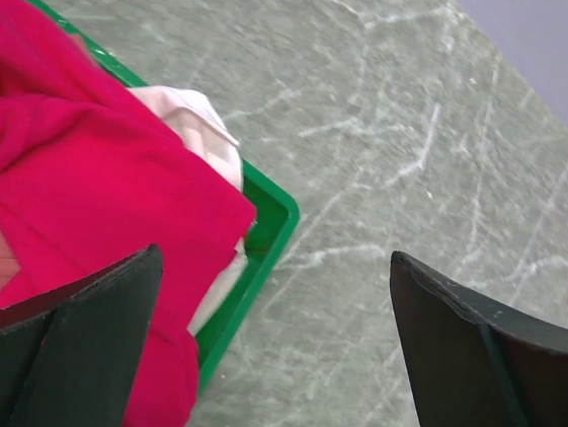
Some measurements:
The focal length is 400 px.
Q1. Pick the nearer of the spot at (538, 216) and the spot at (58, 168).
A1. spot at (58, 168)

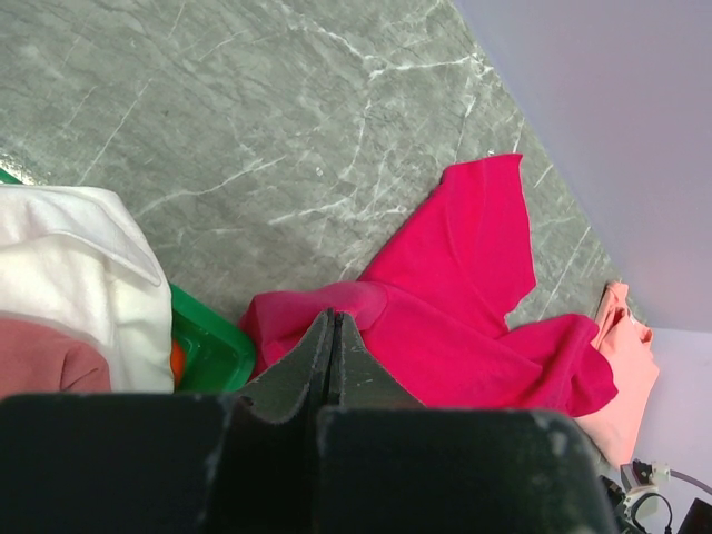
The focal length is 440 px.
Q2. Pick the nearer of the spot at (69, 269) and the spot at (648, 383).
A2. spot at (69, 269)

